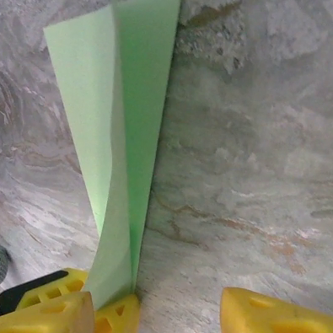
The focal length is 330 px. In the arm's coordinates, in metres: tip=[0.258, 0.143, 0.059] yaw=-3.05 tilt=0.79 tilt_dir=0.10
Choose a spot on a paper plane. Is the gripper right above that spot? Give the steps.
Paper plane: at (122, 104)
Spot straight below the gripper: (245, 235)
Gap right in the picture ≈ -0.057 m
Gap up in the picture ≈ 0.041 m
Picture right, in the arm's axes = (cos(yaw), sin(yaw)) = (cos(-3.05), sin(-3.05)) = (-0.996, -0.091)
Picture up, in the arm's axes = (-sin(yaw), cos(yaw)) = (0.091, -0.996)
Move = gap right × picture right + gap up × picture up = -0.057 × (-0.996, -0.091) + 0.041 × (0.091, -0.996) = (0.061, -0.036) m
New position = tip + move = (0.258, 0.143) + (0.061, -0.036) = (0.319, 0.107) m
Length of the move = √(0.061² + (-0.036)²) = 0.071 m
Lined up (within 0.02 m)? 0.071 ≥ 0.02, so no
